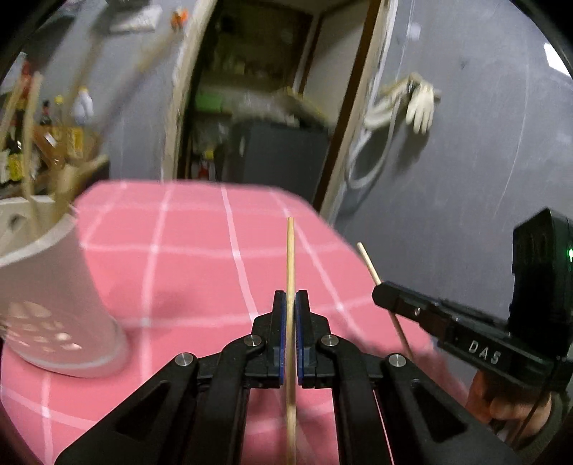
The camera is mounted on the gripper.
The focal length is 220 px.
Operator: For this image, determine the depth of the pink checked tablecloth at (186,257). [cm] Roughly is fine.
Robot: 25
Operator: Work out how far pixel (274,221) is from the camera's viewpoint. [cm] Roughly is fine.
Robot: 37
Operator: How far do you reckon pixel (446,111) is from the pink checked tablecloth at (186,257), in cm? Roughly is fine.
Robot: 89
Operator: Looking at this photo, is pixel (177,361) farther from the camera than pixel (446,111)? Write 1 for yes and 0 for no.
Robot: 0
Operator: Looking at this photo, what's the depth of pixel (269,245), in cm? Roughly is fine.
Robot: 32
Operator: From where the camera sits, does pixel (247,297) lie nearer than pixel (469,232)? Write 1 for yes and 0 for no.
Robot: 1
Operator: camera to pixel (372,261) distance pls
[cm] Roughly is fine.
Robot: 93
